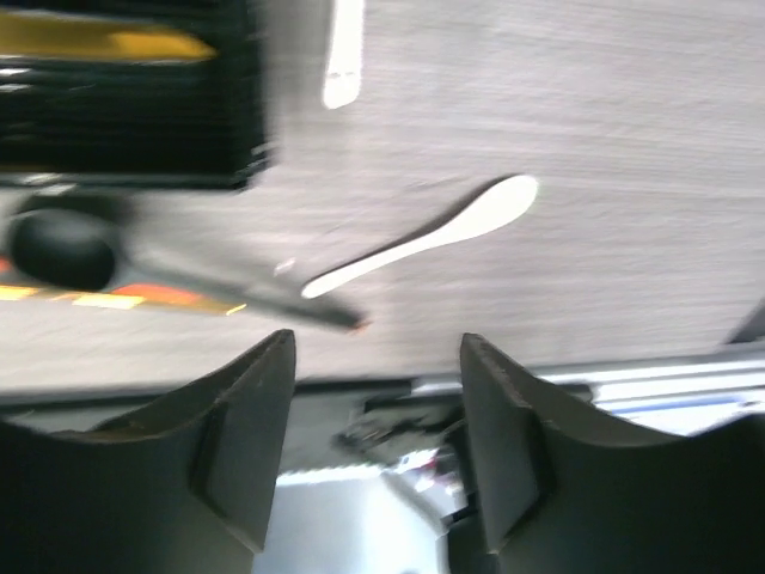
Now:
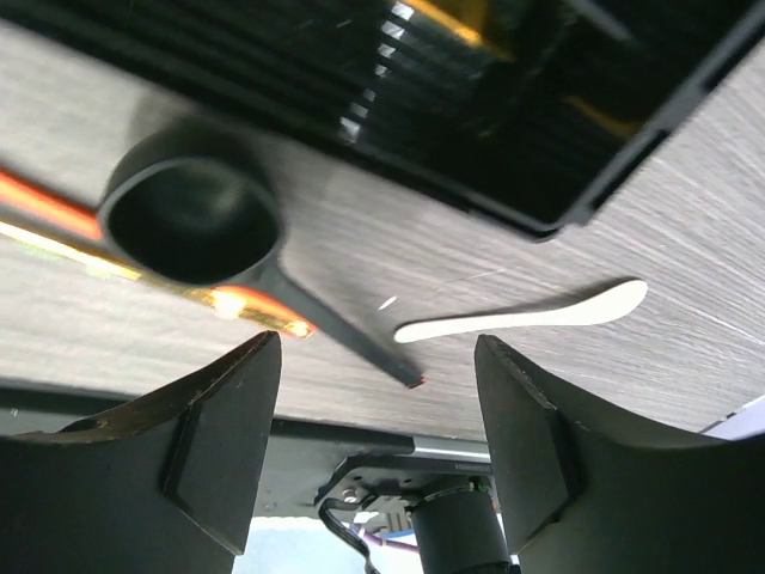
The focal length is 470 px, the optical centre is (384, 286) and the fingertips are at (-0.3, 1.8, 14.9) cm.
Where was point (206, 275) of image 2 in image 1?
[91, 285]
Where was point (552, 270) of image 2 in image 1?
[411, 198]
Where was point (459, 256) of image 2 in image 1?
[313, 212]
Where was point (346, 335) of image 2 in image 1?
[262, 304]
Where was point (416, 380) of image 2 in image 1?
[357, 327]
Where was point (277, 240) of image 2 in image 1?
[124, 249]
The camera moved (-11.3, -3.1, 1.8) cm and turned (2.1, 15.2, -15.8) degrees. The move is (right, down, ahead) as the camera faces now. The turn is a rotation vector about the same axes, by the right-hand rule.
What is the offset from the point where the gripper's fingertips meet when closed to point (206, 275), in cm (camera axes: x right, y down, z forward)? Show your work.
Same point in image 1: (91, 285)
Lens distortion: small
Without the rotation = (91, 285) rotated by (-2.1, -15.2, 15.8) degrees = (-106, 185)
Disparity in x = -106 - 206 = -312 px
Pixels from centre = -106 - 384 = -490 px
Depth = (focal length · move right - pixels from centre · move ahead) / disparity = (470 · (-11.3) - (-490) · 1.8) / (-312) = (-5311 - (-882)) / (-312) = -4429 / (-312) = 14.2 cm
Right of the camera = (x - centre x) · depth / focal length = (206 - 384) · 14.2 / 470 = -5.4 cm
Down from the camera = (y - centre y) · depth / focal length = (275 - 286) · 14.2 / 470 = -0.3 cm
Offset = (right, down, depth) - fingertips = (-5.4, -0.3, 14.2) - (-0.3, 1.8, 14.9) = (-5.1, -2.1, -0.7) cm
Between the fingers? no
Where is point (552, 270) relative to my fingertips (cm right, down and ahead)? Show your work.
Same point in image 1: (411, 198)
Lens distortion: small
Without the rotation = (411, 198) rotated by (-2.1, -15.2, 15.8) degrees = (308, 208)
Disparity in x = 308 - 552 = -244 px
Pixels from centre = 308 - 384 = -76 px
Depth = (focal length · move right - pixels from centre · move ahead) / disparity = (470 · (-11.3) - (-76) · 1.8) / (-244) = (-5311 - (-136.8)) / (-244) = -5174.2 / (-244) = 21.2 cm
Right of the camera = (x - centre x) · depth / focal length = (552 - 384) · 21.2 / 470 = 7.6 cm
Down from the camera = (y - centre y) · depth / focal length = (270 - 286) · 21.2 / 470 = -0.7 cm
Offset = (right, down, depth) - fingertips = (7.6, -0.7, 21.2) - (-0.3, 1.8, 14.9) = (7.9, -2.5, 6.3) cm
Between the fingers? no
